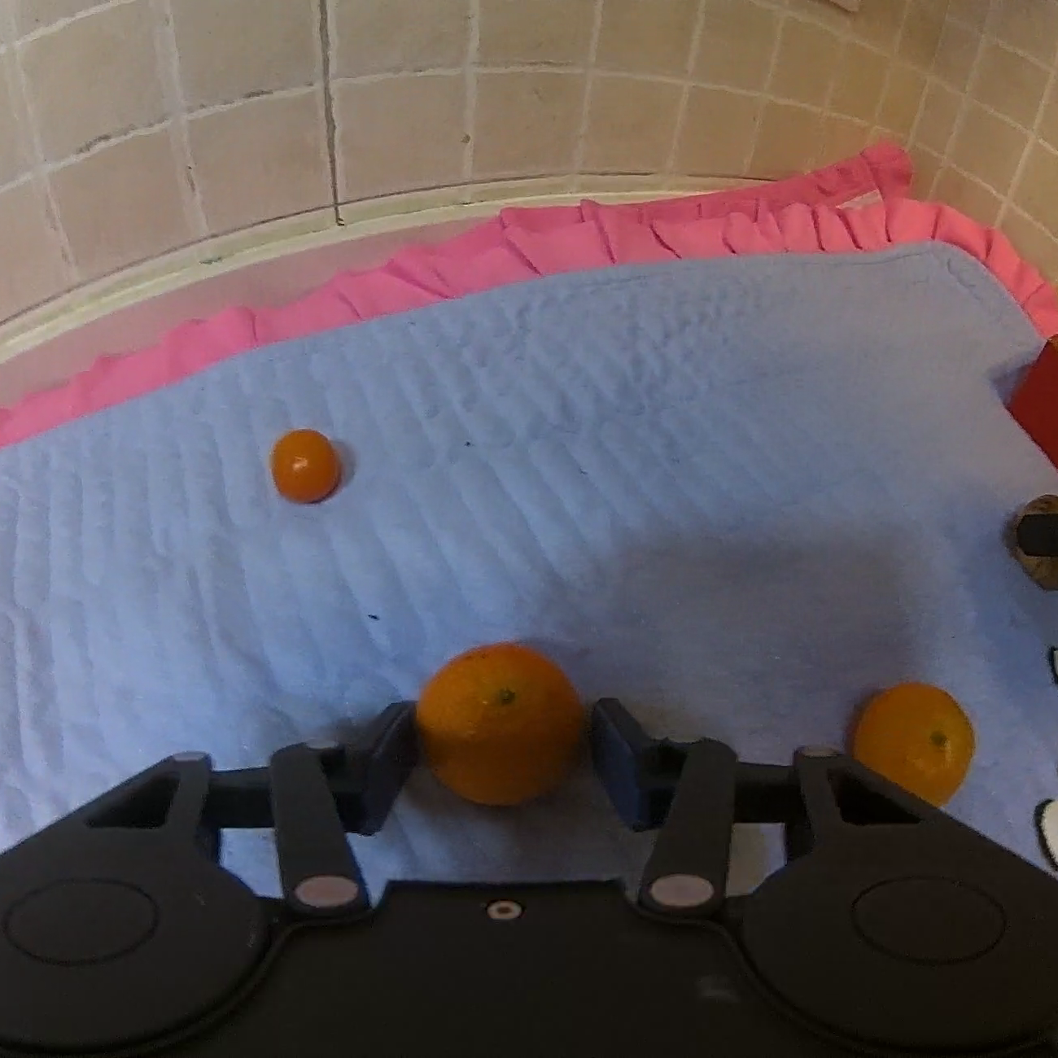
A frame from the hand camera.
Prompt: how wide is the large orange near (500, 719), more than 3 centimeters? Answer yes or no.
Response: yes

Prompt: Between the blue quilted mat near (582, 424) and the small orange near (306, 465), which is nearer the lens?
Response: the small orange

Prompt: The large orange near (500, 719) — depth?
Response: around 13.6 centimeters

